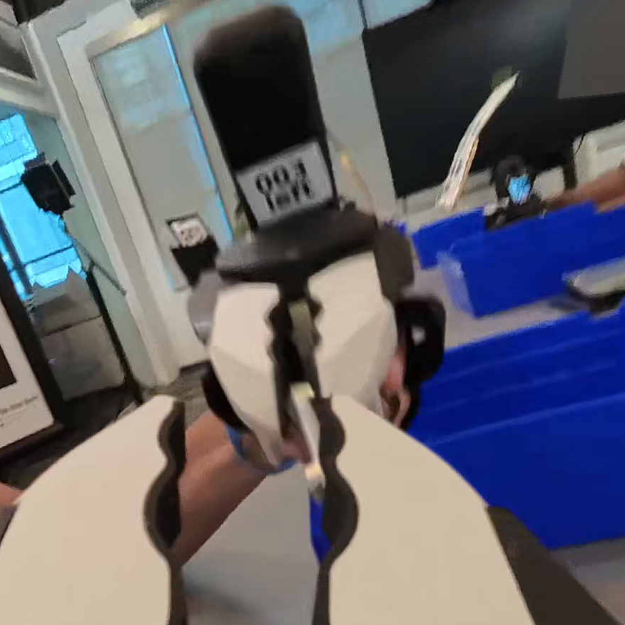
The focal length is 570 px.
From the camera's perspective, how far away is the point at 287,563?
17.62 inches

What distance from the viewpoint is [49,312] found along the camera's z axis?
4797mm

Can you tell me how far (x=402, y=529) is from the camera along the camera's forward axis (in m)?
0.084

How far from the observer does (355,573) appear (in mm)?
75

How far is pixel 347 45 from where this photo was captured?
5138 millimetres
